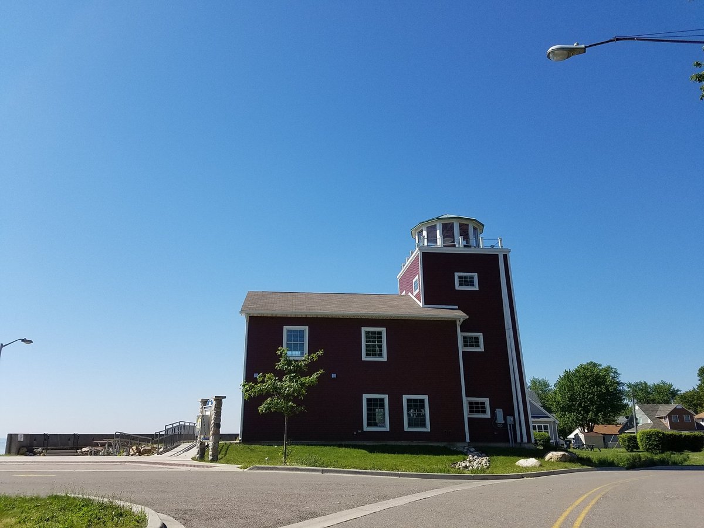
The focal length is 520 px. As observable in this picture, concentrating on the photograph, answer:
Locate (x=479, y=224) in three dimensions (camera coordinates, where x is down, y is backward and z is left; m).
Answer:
(-2.53, -33.66, -8.29)

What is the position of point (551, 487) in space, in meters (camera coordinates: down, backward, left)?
(5.84, -13.51, -5.21)

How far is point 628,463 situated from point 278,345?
18461 millimetres

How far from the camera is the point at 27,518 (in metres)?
7.88

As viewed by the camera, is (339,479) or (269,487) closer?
(269,487)

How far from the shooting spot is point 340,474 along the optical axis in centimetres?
1620

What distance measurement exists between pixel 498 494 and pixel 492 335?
19.2 m

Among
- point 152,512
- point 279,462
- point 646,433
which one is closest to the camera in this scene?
point 152,512

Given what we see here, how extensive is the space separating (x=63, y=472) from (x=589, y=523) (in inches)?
579

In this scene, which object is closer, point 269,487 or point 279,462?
point 269,487

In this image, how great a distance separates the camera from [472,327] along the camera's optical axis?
30.4 metres

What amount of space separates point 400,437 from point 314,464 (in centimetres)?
951

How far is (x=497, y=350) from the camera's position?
99.0 ft

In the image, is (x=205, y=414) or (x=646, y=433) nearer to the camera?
(x=205, y=414)

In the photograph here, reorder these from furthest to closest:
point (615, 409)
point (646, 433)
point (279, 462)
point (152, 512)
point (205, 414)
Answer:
point (615, 409), point (646, 433), point (205, 414), point (279, 462), point (152, 512)

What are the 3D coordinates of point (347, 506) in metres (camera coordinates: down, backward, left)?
(4.50, -9.61, 0.09)

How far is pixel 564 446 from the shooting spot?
34.4 meters

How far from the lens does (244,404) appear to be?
26188 mm

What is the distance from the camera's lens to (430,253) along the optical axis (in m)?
31.6

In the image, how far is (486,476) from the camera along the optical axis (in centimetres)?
1783

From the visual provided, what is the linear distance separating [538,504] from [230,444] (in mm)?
17663

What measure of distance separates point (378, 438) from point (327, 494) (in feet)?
52.8

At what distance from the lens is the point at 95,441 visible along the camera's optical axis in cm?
3778
